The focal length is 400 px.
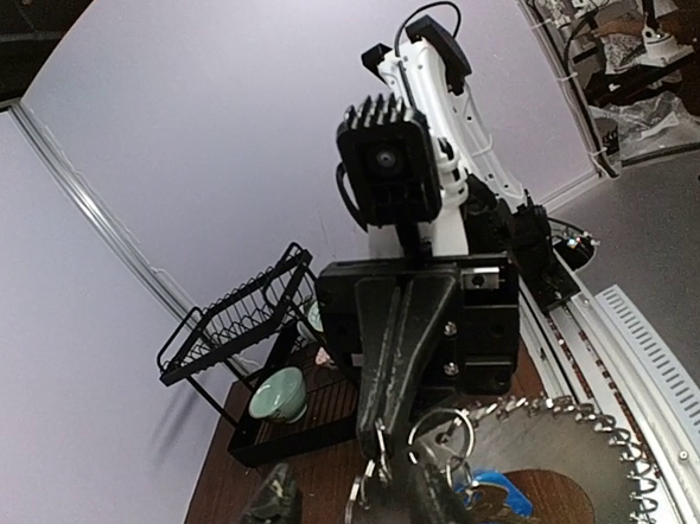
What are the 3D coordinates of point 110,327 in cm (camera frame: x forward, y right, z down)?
(75.8, -52.2, 14.0)

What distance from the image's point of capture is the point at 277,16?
64.4 cm

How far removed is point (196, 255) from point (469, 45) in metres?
0.749

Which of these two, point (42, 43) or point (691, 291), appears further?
point (42, 43)

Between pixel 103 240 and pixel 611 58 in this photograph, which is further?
pixel 611 58

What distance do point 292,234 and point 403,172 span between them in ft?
2.382

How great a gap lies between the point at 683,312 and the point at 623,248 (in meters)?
0.176

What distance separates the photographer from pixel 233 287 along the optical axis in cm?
94.2

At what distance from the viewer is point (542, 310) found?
550 millimetres

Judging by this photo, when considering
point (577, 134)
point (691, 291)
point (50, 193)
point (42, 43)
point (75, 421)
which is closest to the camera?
point (691, 291)

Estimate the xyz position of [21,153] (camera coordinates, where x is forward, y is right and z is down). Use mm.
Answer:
(710, -783, -267)

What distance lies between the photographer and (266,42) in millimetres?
669

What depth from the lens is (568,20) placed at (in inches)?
22.98

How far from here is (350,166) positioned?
15.5cm

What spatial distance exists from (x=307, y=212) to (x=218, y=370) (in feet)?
1.604

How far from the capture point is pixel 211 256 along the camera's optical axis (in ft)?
2.972

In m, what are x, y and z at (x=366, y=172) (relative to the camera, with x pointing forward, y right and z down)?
(0.157, 0.006, -0.036)

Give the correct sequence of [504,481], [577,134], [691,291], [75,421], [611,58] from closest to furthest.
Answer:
[504,481] < [691,291] < [75,421] < [577,134] < [611,58]

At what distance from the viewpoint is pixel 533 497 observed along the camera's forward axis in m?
0.343

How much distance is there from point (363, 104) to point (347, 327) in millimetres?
109

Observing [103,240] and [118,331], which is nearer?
[118,331]

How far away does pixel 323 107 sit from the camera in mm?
728

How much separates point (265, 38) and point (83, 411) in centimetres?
78.1
